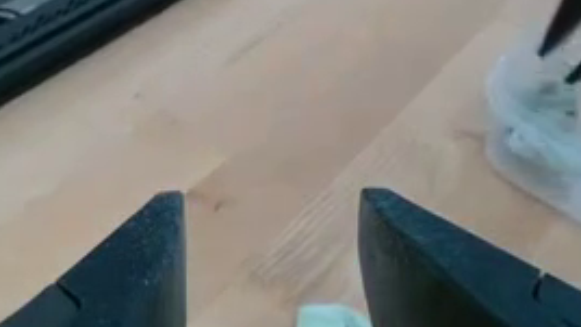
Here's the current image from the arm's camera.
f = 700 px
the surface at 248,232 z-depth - 332mm.
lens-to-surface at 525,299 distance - 74mm.
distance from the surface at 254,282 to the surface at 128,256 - 237mm.
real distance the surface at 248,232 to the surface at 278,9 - 183mm.
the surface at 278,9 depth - 456mm.
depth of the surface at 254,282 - 314mm.
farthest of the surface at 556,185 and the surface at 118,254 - The surface at 556,185.
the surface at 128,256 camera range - 81mm.
